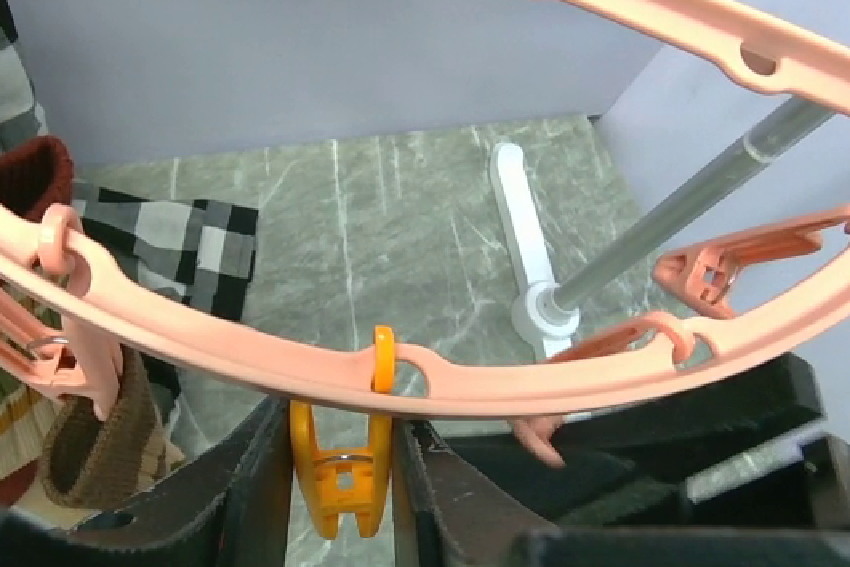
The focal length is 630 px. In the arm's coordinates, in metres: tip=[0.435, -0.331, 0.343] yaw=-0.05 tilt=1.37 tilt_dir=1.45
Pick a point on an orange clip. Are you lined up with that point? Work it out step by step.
Orange clip: pixel (325, 471)
Going straight down, the gripper lands at: (346, 410)
Error right in the image ≈ -0.004 m
Error up in the image ≈ -0.015 m
Image right, in the arm's axes = (cos(yaw), sin(yaw)) = (cos(-0.05), sin(-0.05)) = (0.999, -0.050)
Image up, in the arm's axes = (-sin(yaw), cos(yaw)) = (0.050, 0.999)
Move = error right × image right + error up × image up = -0.004 × (0.999, -0.050) + (-0.015) × (0.050, 0.999) = (-0.005, -0.015) m
New position = tip + move = (0.435, -0.331) + (-0.005, -0.015) = (0.430, -0.346) m
Distance to move = √((-0.005)² + (-0.015)²) = 0.016 m
Lined up (within 0.02 m)? 0.016 < 0.02, so yes
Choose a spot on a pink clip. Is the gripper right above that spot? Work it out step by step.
Pink clip: pixel (37, 362)
Going straight down, the gripper lands at: (346, 410)
Error right in the image ≈ -0.068 m
Error up in the image ≈ 0.003 m
Image right, in the arm's axes = (cos(yaw), sin(yaw)) = (cos(-0.05), sin(-0.05)) = (0.999, -0.050)
Image up, in the arm's axes = (-sin(yaw), cos(yaw)) = (0.050, 0.999)
Move = error right × image right + error up × image up = -0.068 × (0.999, -0.050) + 0.003 × (0.050, 0.999) = (-0.068, 0.006) m
New position = tip + move = (0.435, -0.331) + (-0.068, 0.006) = (0.367, -0.325) m
Distance to move = √((-0.068)² + 0.006²) = 0.068 m
Lined up (within 0.02 m)? 0.068 ≥ 0.02, so no
